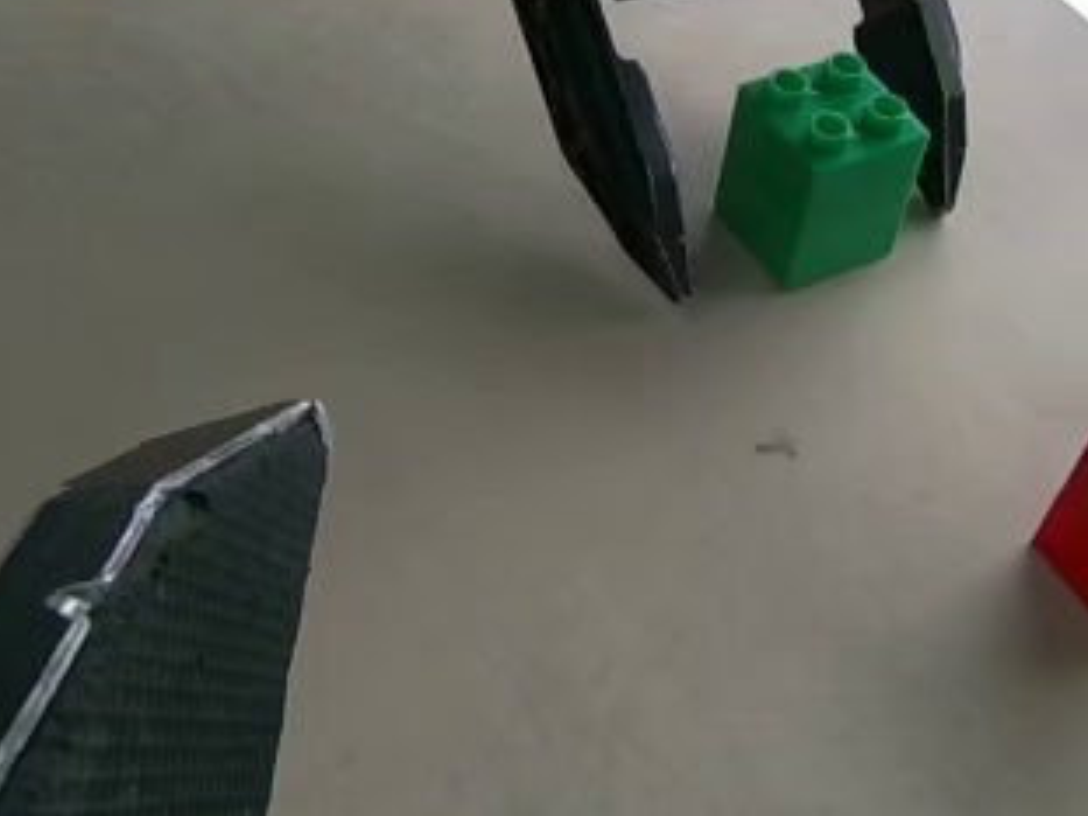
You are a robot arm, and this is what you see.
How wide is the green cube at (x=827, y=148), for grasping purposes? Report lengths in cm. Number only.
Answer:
5.0
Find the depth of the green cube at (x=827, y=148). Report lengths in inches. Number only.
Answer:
11.2
